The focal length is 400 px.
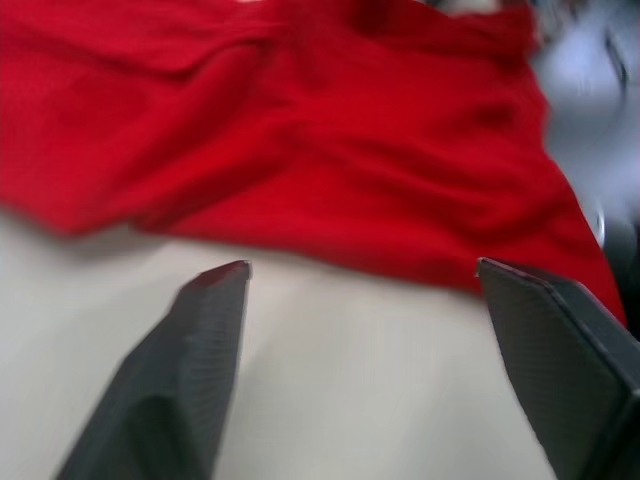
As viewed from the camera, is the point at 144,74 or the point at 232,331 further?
the point at 144,74

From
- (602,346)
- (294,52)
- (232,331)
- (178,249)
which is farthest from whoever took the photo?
(294,52)

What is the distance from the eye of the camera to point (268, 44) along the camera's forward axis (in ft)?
0.609

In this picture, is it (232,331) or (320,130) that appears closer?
(232,331)

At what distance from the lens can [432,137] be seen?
169 mm

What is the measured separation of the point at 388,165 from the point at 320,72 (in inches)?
2.55

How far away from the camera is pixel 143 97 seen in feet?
0.548

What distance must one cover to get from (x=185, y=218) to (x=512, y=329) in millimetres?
105

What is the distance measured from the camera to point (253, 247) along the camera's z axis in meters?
0.136

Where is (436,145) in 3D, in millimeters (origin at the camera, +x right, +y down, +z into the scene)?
(50, -40, 166)

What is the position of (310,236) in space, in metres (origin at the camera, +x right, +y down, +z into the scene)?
(-0.003, -0.001, 0.138)

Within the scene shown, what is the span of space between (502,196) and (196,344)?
13.6cm

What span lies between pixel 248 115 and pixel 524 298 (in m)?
0.132

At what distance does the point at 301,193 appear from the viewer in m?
0.151

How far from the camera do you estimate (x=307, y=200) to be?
149 millimetres

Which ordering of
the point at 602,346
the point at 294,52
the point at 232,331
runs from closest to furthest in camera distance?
the point at 602,346 < the point at 232,331 < the point at 294,52

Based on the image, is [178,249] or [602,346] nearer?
[602,346]

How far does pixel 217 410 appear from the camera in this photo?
0.070 m

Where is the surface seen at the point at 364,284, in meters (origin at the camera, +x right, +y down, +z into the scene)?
(0.016, 0.015, 0.136)

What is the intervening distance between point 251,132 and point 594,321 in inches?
5.22

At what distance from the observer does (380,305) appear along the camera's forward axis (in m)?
0.134

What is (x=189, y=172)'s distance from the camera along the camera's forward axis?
14.1 centimetres

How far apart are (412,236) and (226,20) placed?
14.2 centimetres
